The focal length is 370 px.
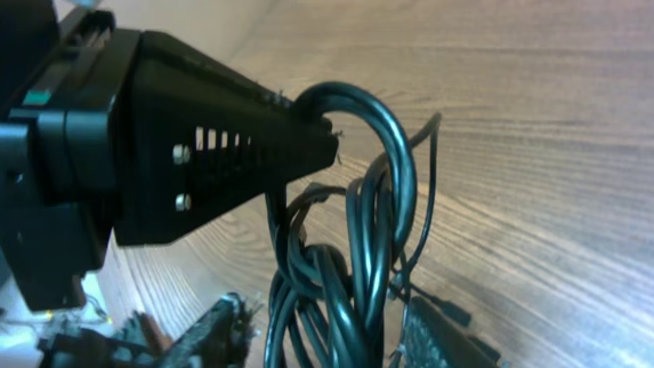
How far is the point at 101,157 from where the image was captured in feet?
0.29

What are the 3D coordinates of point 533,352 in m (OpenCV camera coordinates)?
(0.161, 0.131, 0.285)

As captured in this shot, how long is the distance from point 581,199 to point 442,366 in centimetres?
32.8

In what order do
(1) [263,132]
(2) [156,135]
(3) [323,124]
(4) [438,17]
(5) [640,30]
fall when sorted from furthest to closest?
(4) [438,17], (5) [640,30], (3) [323,124], (1) [263,132], (2) [156,135]

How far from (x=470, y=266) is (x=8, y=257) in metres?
0.34

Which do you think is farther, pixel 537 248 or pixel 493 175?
pixel 493 175

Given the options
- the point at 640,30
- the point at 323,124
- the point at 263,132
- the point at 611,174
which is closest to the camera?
the point at 263,132

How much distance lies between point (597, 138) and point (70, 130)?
1.334 ft

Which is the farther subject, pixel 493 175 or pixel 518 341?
pixel 493 175

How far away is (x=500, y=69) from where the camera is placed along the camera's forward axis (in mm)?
449

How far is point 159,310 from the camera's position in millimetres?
578

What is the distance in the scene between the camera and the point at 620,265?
0.926 feet

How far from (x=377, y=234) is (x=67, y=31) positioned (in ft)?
0.40

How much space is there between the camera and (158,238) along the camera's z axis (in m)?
0.13

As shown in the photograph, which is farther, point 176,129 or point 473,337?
point 473,337

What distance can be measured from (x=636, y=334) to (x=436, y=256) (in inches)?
6.30

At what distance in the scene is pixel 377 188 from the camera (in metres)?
0.11

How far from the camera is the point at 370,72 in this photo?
0.59m

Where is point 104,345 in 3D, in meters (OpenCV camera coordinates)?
(-0.240, 0.174, 0.404)

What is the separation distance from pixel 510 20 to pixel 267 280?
18.51 inches

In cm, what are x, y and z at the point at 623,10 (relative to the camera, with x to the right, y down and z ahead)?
(32.7, -19.1, 39.6)

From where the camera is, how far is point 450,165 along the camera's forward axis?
0.42 m

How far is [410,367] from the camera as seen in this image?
89 mm
